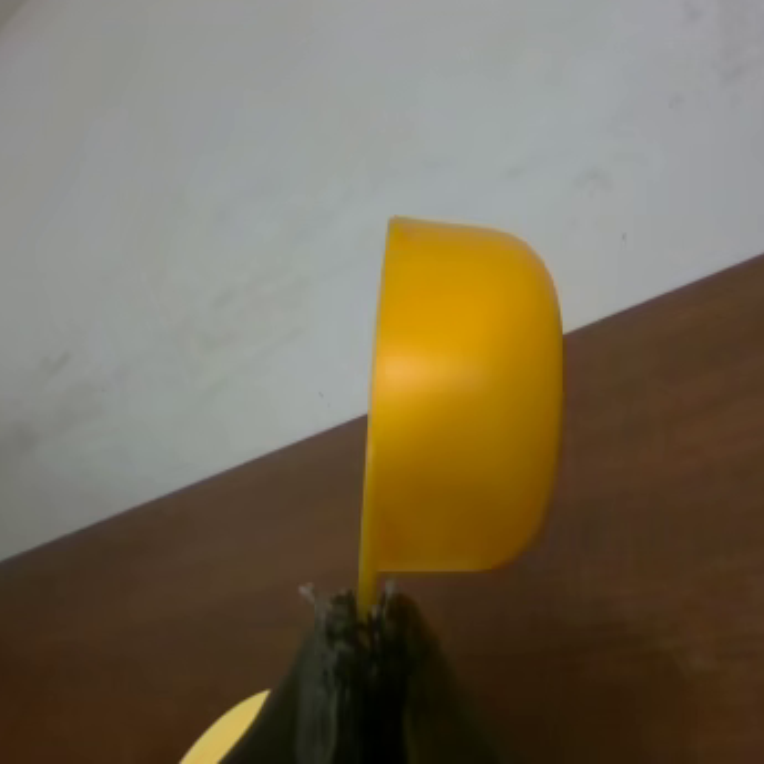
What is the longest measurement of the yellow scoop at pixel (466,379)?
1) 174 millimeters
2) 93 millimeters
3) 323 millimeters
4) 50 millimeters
4

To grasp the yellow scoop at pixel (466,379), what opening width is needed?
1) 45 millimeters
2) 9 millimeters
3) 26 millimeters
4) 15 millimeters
3

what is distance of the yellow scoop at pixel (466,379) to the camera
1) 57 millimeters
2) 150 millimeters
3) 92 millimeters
3

